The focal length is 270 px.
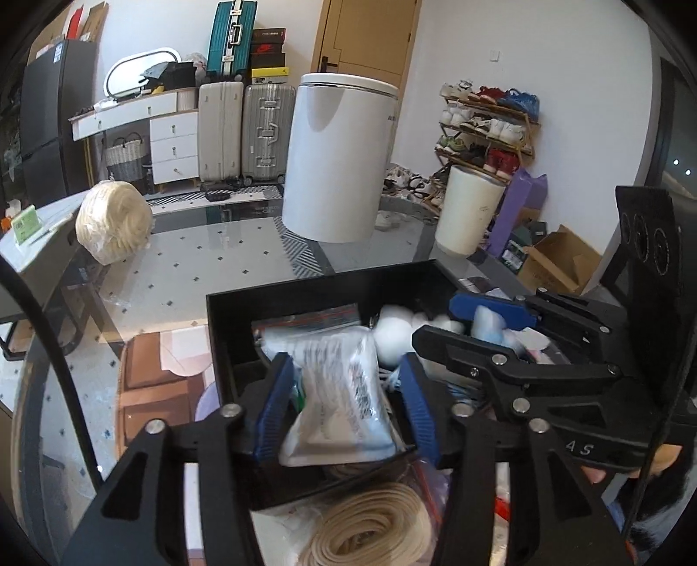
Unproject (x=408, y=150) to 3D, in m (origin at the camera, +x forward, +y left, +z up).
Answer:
(2.247, -0.578, 1.314)

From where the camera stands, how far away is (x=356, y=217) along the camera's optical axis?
1.191ft

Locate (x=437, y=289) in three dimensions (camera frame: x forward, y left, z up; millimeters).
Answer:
(212, -74, 0)

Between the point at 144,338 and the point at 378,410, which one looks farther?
the point at 144,338

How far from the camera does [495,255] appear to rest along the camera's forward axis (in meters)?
1.36

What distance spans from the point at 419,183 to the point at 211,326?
2107mm

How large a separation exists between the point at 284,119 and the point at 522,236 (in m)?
1.63

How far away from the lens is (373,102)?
257 millimetres

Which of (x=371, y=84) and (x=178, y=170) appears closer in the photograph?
(x=371, y=84)

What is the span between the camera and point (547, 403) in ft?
0.24

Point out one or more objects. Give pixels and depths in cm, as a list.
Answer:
- wooden shoe rack (499, 139): 114.6 cm
- white drawer dresser (172, 146): 131.1 cm

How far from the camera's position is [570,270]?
99.3cm

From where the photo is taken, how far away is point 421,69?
1.75 metres

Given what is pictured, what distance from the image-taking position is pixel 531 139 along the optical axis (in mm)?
1093

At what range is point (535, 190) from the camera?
1.12m

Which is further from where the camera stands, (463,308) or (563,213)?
(563,213)

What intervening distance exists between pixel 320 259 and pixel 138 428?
271mm

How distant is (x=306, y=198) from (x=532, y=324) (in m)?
0.30
